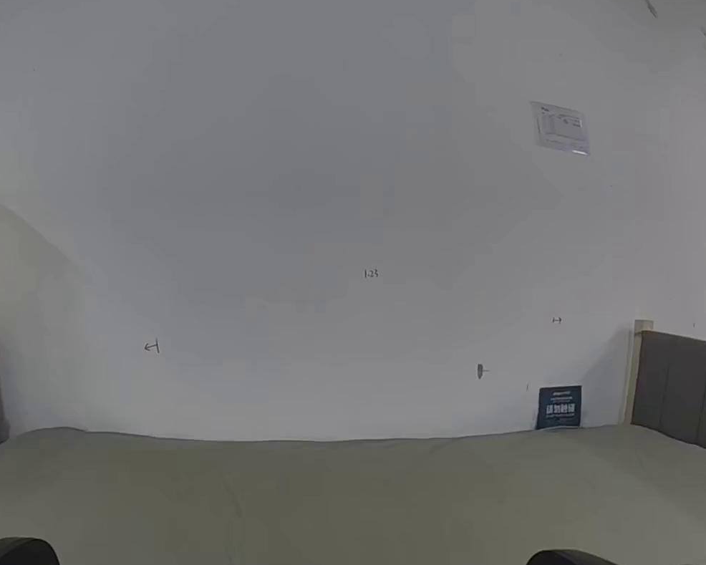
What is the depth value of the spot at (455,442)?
About 40.9in.
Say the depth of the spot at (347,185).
Somewhere near 45.1in.
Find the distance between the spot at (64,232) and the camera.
It's about 41.4in away.
